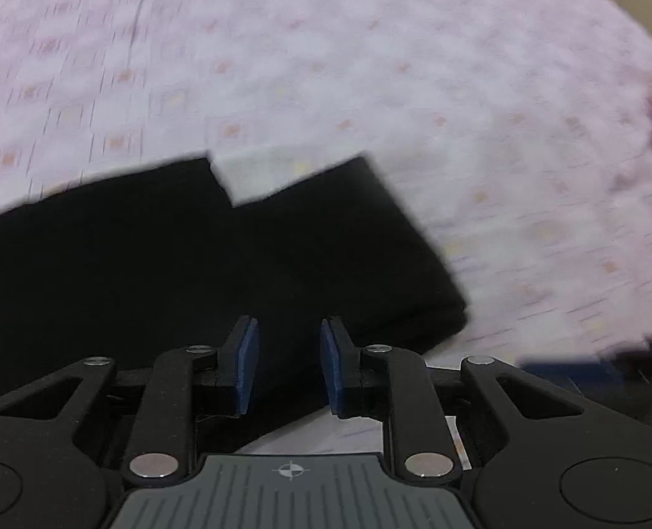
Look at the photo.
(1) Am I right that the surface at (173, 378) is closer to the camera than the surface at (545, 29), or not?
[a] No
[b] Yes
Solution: b
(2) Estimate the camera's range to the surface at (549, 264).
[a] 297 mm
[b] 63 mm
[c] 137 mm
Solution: a
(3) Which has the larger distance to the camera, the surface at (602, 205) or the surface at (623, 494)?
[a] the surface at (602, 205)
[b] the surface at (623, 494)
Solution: a
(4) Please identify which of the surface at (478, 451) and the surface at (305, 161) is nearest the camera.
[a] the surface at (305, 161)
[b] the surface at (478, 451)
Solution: b
